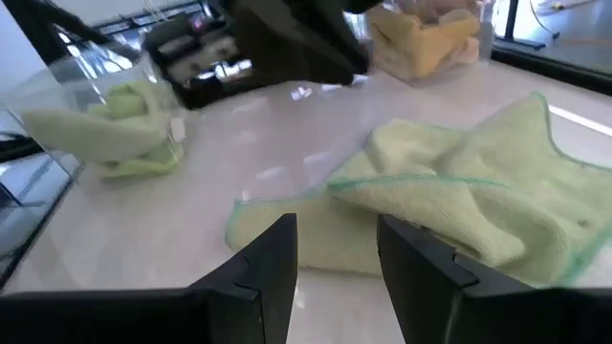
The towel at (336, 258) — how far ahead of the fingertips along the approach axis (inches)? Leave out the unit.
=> 4.9
